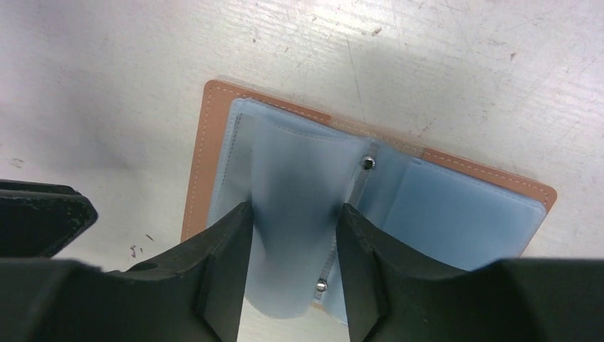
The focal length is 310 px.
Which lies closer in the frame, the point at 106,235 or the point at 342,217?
the point at 342,217

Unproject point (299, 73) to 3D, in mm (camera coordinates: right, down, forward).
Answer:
(0, -43, 137)

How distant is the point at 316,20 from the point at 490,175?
103mm

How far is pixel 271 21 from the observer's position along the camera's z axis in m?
0.13

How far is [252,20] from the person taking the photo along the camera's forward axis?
5.24 inches

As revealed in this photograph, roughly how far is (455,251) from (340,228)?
2.42 inches

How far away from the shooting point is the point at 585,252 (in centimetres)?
14.3

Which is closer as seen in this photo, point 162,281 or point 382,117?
point 162,281

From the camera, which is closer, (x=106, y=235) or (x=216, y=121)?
(x=216, y=121)

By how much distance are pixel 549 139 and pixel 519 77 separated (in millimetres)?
30

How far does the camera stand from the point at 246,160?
15.4 cm

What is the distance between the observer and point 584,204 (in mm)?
136

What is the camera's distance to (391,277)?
63 millimetres

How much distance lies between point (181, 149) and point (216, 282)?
0.10 meters

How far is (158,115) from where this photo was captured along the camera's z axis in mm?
154

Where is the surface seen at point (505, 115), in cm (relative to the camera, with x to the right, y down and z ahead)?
(8.7, -2.3, 13.0)

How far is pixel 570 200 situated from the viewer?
0.447 feet

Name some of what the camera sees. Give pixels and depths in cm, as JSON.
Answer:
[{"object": "blue inner leaf", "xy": [295, 178], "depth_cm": 13.5}]
